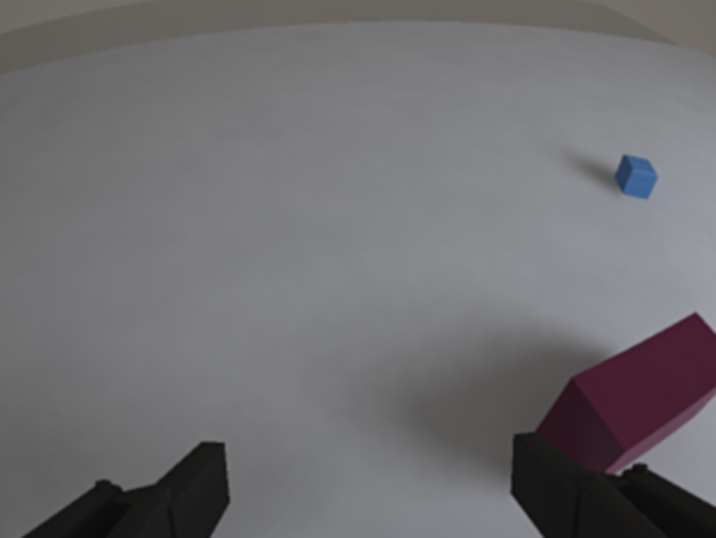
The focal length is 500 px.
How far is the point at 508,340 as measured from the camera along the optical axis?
262mm

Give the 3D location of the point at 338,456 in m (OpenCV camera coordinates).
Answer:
(-0.009, 0.082, 0.209)

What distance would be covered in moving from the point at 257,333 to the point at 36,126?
0.355m

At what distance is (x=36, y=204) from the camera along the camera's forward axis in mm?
325

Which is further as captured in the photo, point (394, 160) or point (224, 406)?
point (394, 160)

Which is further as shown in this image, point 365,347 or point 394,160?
point 394,160

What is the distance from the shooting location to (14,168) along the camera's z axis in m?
0.359

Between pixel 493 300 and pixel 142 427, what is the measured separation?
7.89 inches

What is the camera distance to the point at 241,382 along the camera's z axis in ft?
0.766

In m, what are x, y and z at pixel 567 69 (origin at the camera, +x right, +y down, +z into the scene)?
(0.278, -0.267, 0.594)

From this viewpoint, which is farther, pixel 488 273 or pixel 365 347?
pixel 488 273

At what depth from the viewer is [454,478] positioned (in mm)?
204

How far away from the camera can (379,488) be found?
0.653 feet

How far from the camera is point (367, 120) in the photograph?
0.431 metres

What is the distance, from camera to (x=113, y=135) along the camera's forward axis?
0.399m

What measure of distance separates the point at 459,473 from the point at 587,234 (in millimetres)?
210

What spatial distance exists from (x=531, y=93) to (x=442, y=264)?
32.1 cm
